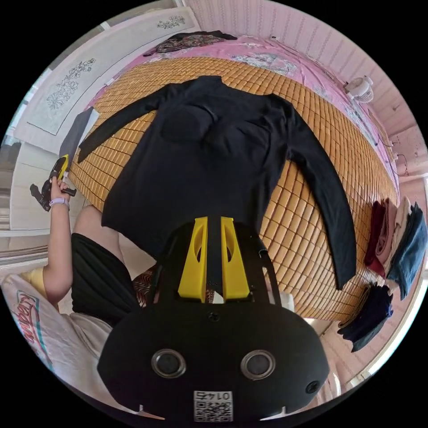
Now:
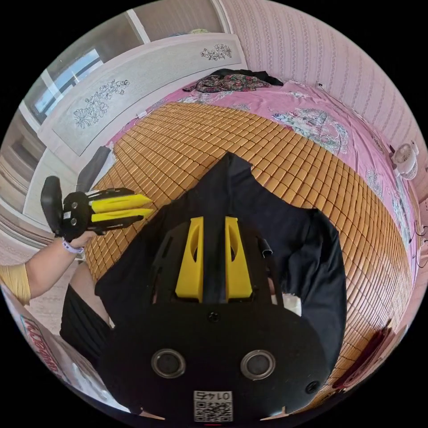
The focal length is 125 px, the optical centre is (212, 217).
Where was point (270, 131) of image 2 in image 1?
[231, 65]
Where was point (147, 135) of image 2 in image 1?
[126, 88]
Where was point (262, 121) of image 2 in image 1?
[223, 61]
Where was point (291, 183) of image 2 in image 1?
[251, 86]
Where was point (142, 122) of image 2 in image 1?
[114, 85]
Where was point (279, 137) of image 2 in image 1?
[238, 67]
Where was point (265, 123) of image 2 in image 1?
[226, 61]
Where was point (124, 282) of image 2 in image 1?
[137, 172]
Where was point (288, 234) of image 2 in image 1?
[257, 106]
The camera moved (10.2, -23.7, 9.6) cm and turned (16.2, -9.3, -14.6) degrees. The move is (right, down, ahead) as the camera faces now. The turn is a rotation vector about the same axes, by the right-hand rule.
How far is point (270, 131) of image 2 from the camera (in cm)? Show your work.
Same point in image 1: (231, 65)
Lens distortion: too large to triangulate
Depth by eye ≈ 34.5 cm
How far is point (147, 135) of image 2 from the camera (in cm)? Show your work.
Same point in image 1: (126, 88)
Lens distortion: too large to triangulate
Depth by eye ≈ 47.6 cm
